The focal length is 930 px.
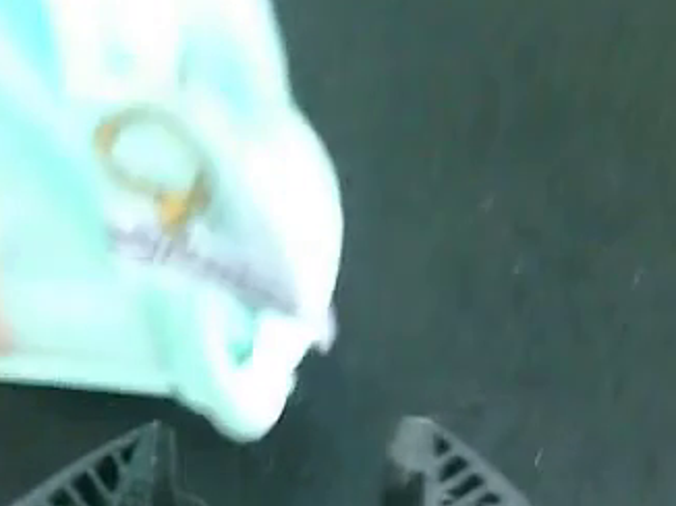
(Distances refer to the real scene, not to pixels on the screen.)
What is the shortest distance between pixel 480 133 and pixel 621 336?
0.07 meters

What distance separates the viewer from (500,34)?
28.3cm

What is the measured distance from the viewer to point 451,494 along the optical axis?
0.12m

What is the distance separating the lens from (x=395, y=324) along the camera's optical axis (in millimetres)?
229

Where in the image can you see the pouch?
[251,374]

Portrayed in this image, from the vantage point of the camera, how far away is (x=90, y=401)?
0.22m

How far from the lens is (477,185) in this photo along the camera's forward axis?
253mm

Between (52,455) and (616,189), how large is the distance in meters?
0.16

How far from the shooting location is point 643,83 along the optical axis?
0.880ft

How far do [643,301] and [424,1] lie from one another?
0.383 feet

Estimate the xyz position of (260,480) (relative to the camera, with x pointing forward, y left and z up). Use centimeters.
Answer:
(21.1, 1.8, -5.2)

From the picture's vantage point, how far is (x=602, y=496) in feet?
0.67

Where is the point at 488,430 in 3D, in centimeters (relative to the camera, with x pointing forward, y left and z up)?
(21.3, -3.4, -4.0)

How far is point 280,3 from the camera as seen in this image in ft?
0.97

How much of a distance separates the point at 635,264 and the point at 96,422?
0.446ft
